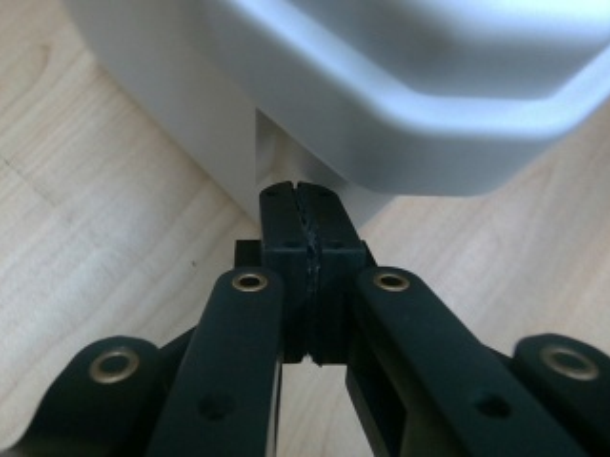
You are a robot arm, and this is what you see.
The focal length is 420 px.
Ranking point (x=67, y=334) and point (x=414, y=105) by distance from the camera, which comes out farther?
[A] point (x=414, y=105)
[B] point (x=67, y=334)

[B] point (x=67, y=334)

Is distance camera to point (x=553, y=151) smaller than 9.2 cm?
[A] Yes
[B] No

[B] No

So how much further back is point (x=473, y=242) than point (x=334, y=385), then?
[A] 7.8 cm
[B] 13.6 cm
[C] 2.6 cm
[D] 4.5 cm

[C] 2.6 cm

From this vantage point, how far off is point (x=52, y=92)?
[A] 19.0 cm
[B] 9.0 cm

[A] 19.0 cm

How far does the camera sit from point (x=439, y=229)?
[A] 19.8 cm
[B] 13.5 cm

[A] 19.8 cm

Not the pixel distance, the real one: how far is point (x=334, y=385) from point (x=67, y=334)?
[A] 23.6 cm
[B] 11.3 cm

[B] 11.3 cm

what is distance between point (x=414, y=105) and point (x=553, y=151)
[A] 27.2 cm
[B] 40.7 cm
[C] 18.2 cm

[C] 18.2 cm

